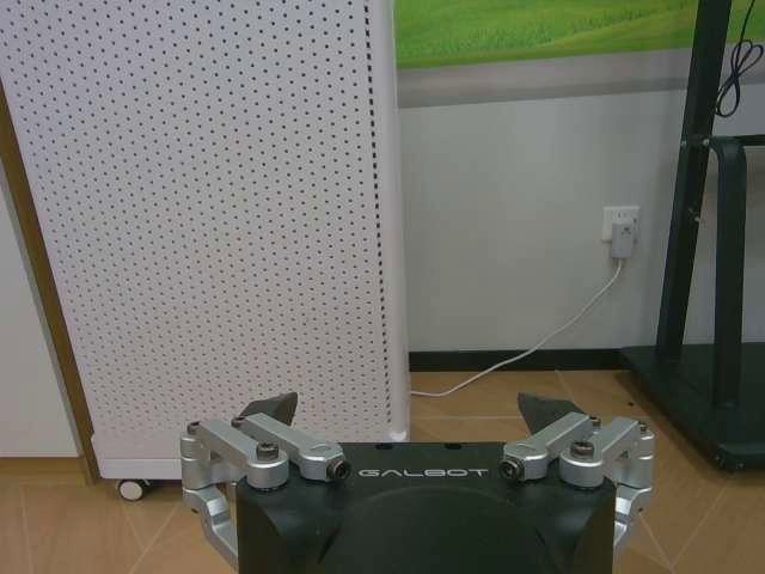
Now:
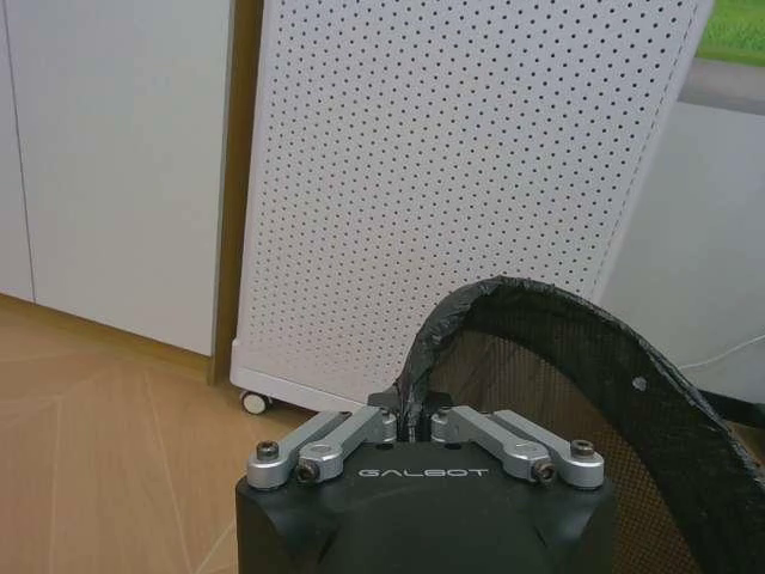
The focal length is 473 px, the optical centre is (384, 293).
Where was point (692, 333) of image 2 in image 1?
[550, 299]
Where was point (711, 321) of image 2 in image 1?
[561, 284]
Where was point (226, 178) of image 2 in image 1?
[36, 286]
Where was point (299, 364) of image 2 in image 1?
[158, 439]
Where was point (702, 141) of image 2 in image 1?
[495, 132]
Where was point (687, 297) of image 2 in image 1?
[534, 269]
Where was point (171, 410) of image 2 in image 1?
[42, 523]
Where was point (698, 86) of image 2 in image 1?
[475, 86]
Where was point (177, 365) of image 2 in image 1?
[54, 474]
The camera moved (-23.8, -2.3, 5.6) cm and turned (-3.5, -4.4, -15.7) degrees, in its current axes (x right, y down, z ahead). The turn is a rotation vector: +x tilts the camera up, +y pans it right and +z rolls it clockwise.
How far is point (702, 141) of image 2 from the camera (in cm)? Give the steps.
In image 1: (495, 132)
Lens distortion: small
With the camera's turn undone = (495, 132) rotated by (3.5, 4.4, 15.7) degrees = (582, 138)
Shift in x = 582 - 702 = -120 px
Pixels from centre = 582 - 384 = 198 px
Depth = (focal length × move right - pixels from centre × move ahead) / shift = (473 × (-23.8) - 198 × 5.6) / (-120) = (-11257.4 - 1108.8) / (-120) = -12366.2 / (-120) = 103.1 cm
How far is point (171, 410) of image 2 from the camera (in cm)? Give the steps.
In image 1: (42, 523)
Lens distortion: small
With the camera's turn undone = (42, 523) rotated by (3.5, 4.4, 15.7) degrees = (59, 390)
Shift in x = 59 - 171 = -112 px
Pixels from centre = 59 - 384 = -325 px
Depth = (focal length × move right - pixels from centre × move ahead) / shift = (473 × (-23.8) - (-325) × 5.6) / (-112) = (-11257.4 - (-1820)) / (-112) = -9437.4 / (-112) = 84.3 cm
